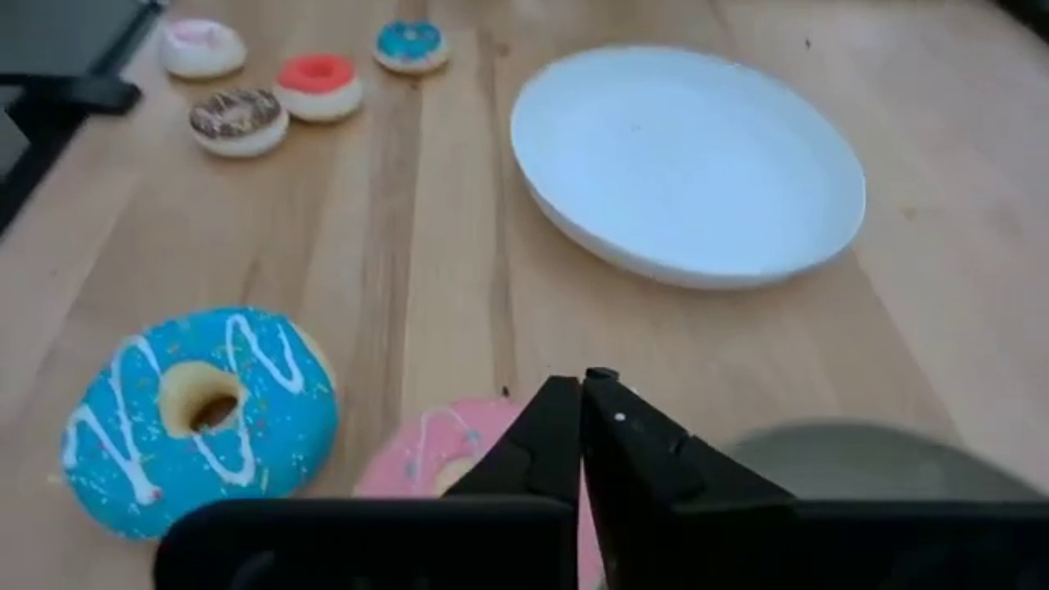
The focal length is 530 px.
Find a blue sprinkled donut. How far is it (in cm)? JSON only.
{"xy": [410, 43], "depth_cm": 34.5}
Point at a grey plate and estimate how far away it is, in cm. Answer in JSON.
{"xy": [831, 459], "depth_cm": 20.8}
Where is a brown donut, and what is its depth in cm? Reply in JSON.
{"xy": [238, 112], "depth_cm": 28.3}
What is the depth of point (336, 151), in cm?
29.6
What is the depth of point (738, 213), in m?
0.283
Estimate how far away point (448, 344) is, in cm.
22.8
